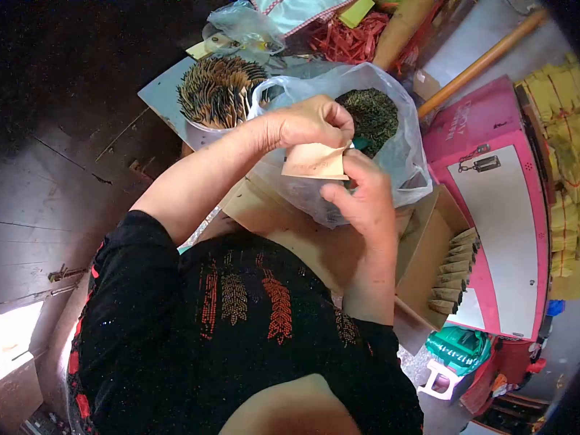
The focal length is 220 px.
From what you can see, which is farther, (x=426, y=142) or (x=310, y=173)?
(x=426, y=142)

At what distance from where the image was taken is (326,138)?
22.7 cm

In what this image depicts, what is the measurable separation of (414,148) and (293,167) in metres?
0.257

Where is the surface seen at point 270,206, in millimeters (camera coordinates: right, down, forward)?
(-38, -22, 433)

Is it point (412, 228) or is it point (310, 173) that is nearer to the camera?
point (310, 173)

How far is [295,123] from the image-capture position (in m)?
0.224

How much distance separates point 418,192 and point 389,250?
0.166m

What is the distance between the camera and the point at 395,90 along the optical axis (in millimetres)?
365

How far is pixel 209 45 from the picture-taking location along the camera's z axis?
0.403 meters

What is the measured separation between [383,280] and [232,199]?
0.299m

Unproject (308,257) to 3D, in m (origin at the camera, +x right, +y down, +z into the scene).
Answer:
(0.037, 0.081, 0.444)

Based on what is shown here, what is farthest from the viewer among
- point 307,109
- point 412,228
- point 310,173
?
point 412,228

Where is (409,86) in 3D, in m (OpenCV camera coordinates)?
(0.532, -0.563, 0.745)

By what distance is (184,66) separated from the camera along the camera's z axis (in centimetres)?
39.1

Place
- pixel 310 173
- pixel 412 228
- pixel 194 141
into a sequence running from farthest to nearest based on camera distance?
1. pixel 412 228
2. pixel 194 141
3. pixel 310 173

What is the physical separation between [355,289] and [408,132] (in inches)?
12.02

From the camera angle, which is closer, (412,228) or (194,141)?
(194,141)

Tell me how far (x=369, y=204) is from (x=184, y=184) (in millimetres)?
202

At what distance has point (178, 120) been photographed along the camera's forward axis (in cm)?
38.9

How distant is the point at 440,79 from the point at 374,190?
1033 millimetres

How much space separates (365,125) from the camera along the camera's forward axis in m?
0.434

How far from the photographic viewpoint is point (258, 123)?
23.2 centimetres

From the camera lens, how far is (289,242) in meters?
0.439
